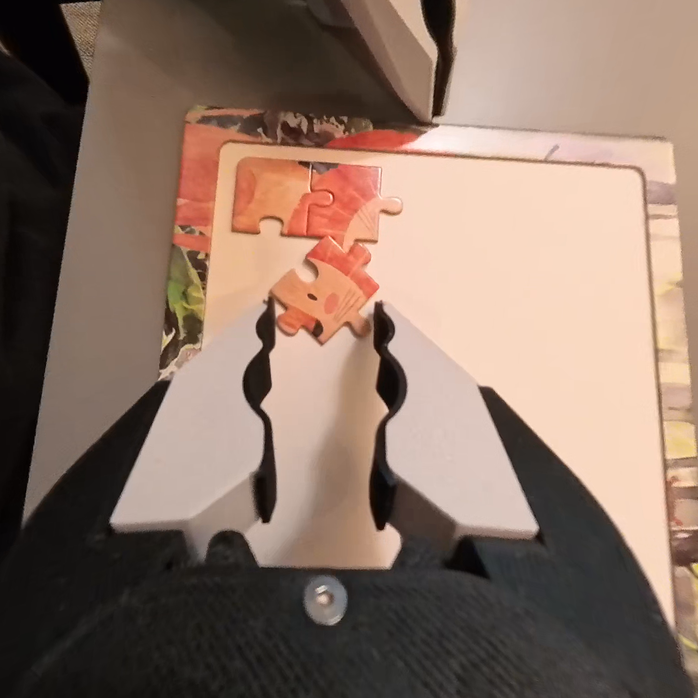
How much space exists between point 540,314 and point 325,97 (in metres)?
0.135

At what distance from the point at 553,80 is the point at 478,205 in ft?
0.241

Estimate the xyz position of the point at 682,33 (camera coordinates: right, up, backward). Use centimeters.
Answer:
(15.8, 15.1, -18.6)

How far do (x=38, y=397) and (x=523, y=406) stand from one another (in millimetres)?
196

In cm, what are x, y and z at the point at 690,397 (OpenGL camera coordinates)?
(14.0, -2.0, -16.7)

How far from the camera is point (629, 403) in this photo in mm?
164

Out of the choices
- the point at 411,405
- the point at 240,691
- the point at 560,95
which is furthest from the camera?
the point at 560,95

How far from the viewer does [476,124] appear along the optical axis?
0.172 metres

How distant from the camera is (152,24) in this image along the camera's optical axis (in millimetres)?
164

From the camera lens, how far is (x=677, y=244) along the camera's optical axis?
0.174 meters

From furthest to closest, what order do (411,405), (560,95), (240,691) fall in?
(560,95) → (411,405) → (240,691)

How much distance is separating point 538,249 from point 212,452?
158 mm

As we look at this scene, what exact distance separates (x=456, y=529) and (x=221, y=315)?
0.401 ft

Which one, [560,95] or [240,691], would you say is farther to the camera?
[560,95]

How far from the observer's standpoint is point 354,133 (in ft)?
0.547

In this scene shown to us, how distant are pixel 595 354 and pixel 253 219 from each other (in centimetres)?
15.6

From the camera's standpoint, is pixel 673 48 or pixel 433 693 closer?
pixel 433 693

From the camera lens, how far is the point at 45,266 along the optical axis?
15.0 cm

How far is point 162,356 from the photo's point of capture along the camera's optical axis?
149 millimetres

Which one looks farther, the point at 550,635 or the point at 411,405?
the point at 411,405

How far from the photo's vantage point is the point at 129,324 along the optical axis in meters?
0.150

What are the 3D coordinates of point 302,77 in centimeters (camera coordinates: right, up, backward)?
(-2.2, 12.4, -16.8)

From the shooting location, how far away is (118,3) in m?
0.163
